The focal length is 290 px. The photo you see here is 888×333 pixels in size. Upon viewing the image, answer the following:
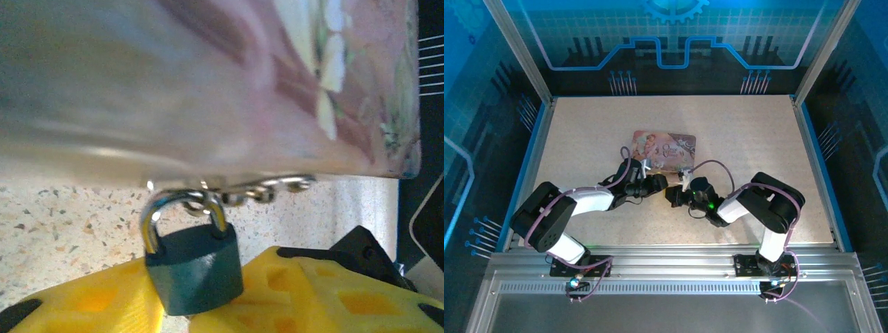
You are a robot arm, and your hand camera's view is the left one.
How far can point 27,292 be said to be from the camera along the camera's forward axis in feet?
0.320

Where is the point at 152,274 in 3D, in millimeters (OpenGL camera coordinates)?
(-18, -28, -75)

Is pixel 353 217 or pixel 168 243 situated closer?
pixel 168 243

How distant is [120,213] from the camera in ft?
0.401

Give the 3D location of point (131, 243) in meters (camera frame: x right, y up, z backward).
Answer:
(-0.040, -0.034, -0.127)

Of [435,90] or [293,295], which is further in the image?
[435,90]

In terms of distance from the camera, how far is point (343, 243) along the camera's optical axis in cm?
15.1

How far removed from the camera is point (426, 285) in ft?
0.408

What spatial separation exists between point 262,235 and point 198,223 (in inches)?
2.61

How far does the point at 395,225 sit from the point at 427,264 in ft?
1.699

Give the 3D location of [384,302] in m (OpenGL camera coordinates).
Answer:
(0.038, -0.032, -0.067)

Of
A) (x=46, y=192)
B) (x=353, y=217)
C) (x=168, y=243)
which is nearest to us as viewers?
(x=168, y=243)

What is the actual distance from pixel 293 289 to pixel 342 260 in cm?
4.0

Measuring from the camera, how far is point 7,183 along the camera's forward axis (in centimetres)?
9.2

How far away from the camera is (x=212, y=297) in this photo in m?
0.078

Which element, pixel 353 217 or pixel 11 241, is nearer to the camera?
pixel 11 241

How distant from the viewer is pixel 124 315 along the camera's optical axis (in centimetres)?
6.1

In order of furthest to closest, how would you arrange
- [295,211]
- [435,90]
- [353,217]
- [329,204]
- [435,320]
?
[435,90], [353,217], [329,204], [295,211], [435,320]

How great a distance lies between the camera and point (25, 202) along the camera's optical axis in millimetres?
96

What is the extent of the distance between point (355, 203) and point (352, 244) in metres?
0.241

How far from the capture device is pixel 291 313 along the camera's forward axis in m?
0.091

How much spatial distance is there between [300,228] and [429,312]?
19.4 cm

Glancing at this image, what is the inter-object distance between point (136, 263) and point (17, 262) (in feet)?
0.147
